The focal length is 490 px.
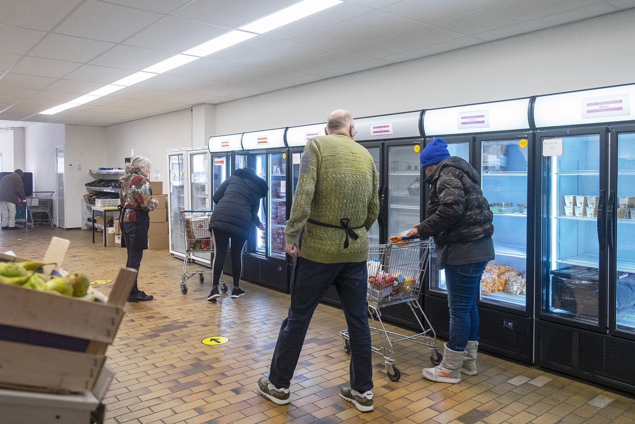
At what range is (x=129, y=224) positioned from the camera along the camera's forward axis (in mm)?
5809

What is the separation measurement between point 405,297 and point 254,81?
4.31 meters

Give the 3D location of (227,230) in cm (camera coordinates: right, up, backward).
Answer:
(-106, -21, -576)

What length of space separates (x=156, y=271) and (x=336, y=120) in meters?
5.55

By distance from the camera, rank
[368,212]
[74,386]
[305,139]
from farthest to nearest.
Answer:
1. [305,139]
2. [368,212]
3. [74,386]

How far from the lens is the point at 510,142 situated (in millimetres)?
4262

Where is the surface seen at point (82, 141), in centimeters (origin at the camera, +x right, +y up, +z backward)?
(-672, 201, -1395)

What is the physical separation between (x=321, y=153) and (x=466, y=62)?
281 cm

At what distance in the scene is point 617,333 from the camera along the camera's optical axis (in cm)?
344

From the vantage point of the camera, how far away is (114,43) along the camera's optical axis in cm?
515

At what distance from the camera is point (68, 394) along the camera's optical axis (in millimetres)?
1591

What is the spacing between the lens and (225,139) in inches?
288

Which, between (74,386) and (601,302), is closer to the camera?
(74,386)

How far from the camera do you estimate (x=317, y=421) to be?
3006 mm

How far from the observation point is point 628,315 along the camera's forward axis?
3.55 meters

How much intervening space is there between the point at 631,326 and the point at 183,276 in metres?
4.96

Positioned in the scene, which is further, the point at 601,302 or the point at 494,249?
the point at 494,249

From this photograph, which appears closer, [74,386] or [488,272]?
[74,386]

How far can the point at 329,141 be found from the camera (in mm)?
3086

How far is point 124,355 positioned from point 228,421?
5.21 ft

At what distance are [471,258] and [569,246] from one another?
3.72ft

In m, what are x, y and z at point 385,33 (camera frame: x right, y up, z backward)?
(0.64, 1.70, -4.63)

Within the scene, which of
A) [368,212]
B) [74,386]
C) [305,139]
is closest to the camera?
[74,386]
